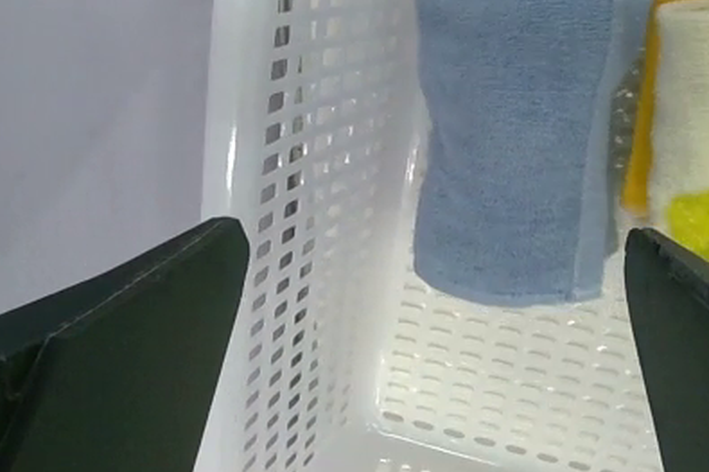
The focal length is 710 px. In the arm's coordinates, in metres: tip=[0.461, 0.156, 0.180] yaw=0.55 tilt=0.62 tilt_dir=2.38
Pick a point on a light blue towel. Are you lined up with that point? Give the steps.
Light blue towel: pixel (514, 124)
Going straight down, the gripper lands at: (496, 130)
Error right in the image ≈ 0.006 m
Error up in the image ≈ 0.002 m
Image right, in the arm's axes = (cos(yaw), sin(yaw)) = (cos(0.55), sin(0.55)) = (0.853, 0.523)
Image up, in the arm's axes = (-sin(yaw), cos(yaw)) = (-0.523, 0.853)
Move = error right × image right + error up × image up = 0.006 × (0.853, 0.523) + 0.002 × (-0.523, 0.853) = (0.004, 0.005) m
Target = tip + move = (0.461, 0.156) + (0.004, 0.005) = (0.465, 0.161) m
Length of the move = √(0.004² + 0.005²) = 0.006 m
Lined up (within 0.02 m)? 0.006 < 0.02, so yes
